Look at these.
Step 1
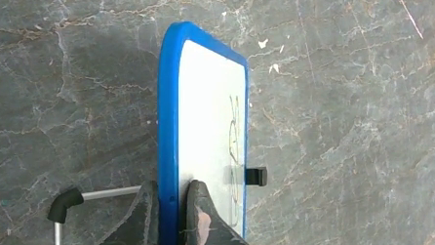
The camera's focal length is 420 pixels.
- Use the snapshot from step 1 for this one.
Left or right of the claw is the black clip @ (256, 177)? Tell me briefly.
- I'd say right.
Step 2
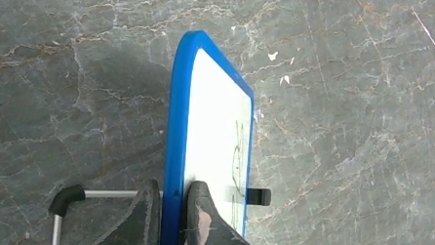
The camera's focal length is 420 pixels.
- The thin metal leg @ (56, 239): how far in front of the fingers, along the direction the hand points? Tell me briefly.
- Around 0.043 metres to go.
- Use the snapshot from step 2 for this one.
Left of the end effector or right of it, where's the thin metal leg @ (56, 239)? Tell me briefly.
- Confirmed: left.
